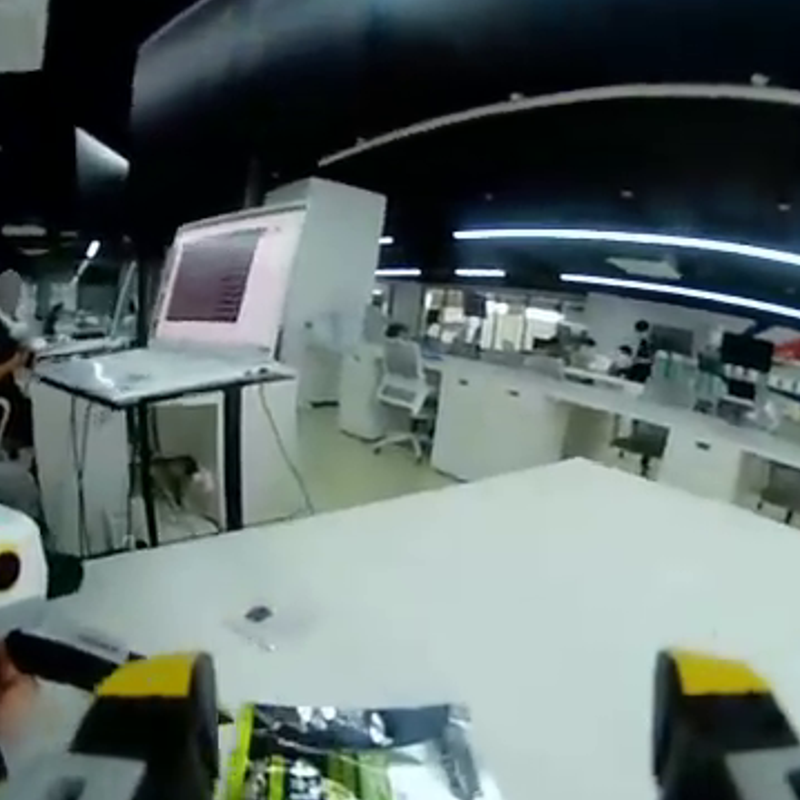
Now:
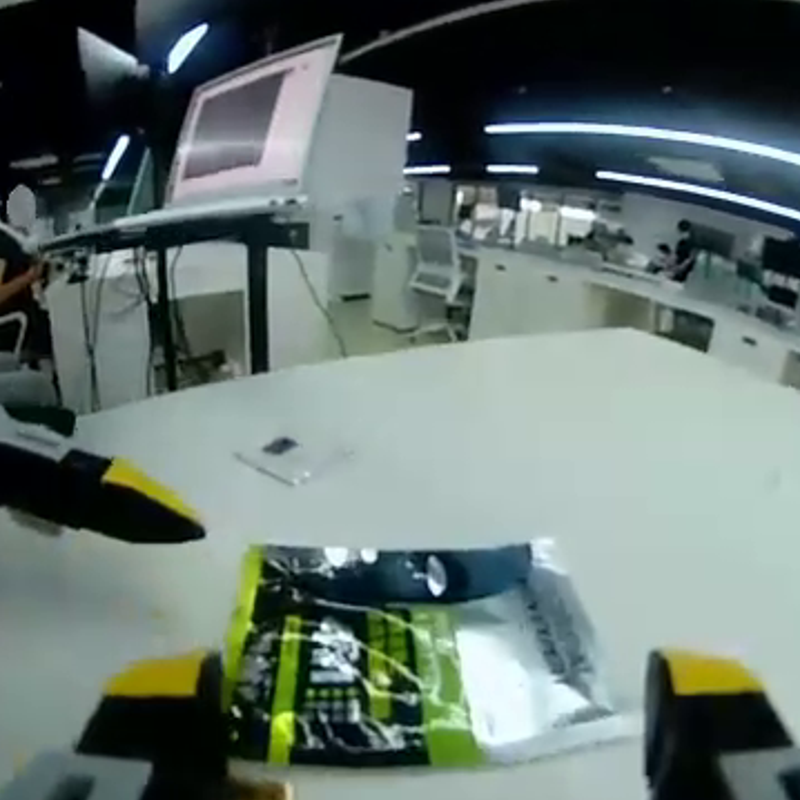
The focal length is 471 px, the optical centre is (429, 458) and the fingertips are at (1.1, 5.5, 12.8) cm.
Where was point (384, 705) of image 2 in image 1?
out of view
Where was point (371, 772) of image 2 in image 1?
out of view
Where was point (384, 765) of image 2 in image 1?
out of view
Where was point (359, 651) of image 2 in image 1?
[323, 780]
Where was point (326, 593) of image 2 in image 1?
[299, 740]
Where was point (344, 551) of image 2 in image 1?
[311, 709]
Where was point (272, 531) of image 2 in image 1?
[257, 691]
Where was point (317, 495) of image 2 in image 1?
[290, 660]
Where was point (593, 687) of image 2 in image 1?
out of view
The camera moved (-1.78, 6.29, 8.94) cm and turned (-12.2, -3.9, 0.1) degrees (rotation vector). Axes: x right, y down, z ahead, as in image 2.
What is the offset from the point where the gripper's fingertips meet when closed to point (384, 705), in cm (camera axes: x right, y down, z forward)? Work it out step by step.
In image 1: out of view, so can't triangulate
Estimated depth: about 16.2 cm
Right of the camera: about -1.7 cm
Down from the camera: about 9.4 cm
Offset = (right, down, depth) - fingertips = (-1.7, 9.4, 16.2) - (1.1, 5.5, 12.8) = (-2.8, 3.9, 3.4) cm
Between the fingers? no
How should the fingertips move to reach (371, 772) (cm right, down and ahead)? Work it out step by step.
In image 1: out of view, so can't triangulate
Estimated depth: about 13.7 cm
Right of the camera: about -2.0 cm
Down from the camera: about 11.0 cm
Offset = (right, down, depth) - fingertips = (-2.0, 11.0, 13.7) - (1.1, 5.5, 12.8) = (-3.1, 5.5, 0.9) cm
Between the fingers? no
